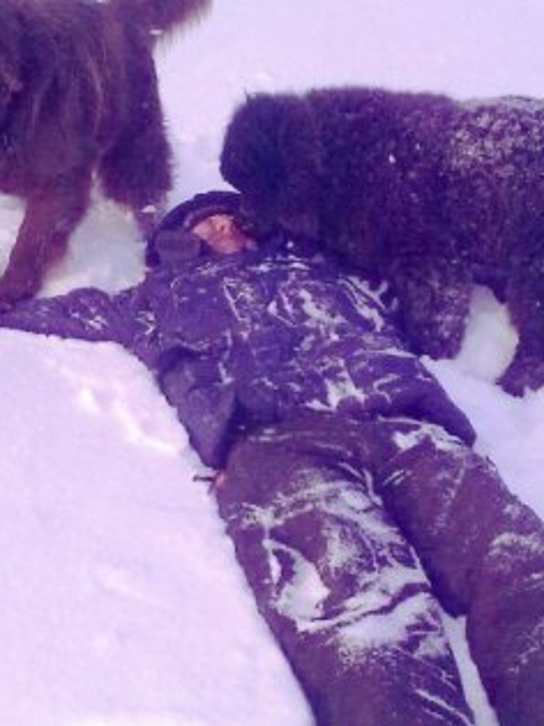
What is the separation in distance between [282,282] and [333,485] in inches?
28.7

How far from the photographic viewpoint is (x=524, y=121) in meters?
3.18

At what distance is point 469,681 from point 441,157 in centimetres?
149

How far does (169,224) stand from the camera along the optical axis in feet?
10.7

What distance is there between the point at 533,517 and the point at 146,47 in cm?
200

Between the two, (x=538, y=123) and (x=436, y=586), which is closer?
(x=436, y=586)

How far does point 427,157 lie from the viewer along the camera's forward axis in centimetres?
323

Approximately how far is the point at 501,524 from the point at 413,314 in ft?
3.14

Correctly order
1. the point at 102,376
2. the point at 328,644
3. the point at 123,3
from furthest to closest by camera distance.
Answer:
the point at 123,3 > the point at 102,376 > the point at 328,644

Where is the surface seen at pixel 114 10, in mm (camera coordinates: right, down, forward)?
(-472, -1051, 3575)

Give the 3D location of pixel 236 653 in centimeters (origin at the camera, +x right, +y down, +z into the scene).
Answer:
(-6, 52, 213)

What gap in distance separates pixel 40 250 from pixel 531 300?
1.29 m

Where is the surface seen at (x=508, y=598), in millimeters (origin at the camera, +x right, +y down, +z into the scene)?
(429, 429, 2206)

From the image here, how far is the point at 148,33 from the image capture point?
373 centimetres

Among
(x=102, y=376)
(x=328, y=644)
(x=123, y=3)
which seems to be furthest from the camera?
(x=123, y=3)

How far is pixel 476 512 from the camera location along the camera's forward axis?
2.39 m

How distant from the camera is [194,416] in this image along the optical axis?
2678 mm

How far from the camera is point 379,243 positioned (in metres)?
3.26

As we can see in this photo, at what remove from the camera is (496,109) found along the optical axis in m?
3.24

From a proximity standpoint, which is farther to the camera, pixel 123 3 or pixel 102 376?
pixel 123 3

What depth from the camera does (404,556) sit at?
7.64 feet

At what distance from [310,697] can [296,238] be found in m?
1.51

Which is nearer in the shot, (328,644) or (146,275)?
(328,644)
